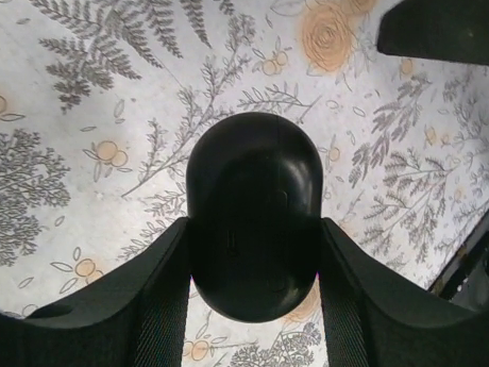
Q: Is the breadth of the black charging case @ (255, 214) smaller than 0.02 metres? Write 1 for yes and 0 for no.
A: 0
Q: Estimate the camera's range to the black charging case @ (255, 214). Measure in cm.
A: 12.5 centimetres
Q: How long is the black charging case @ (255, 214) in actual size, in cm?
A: 6.4 centimetres
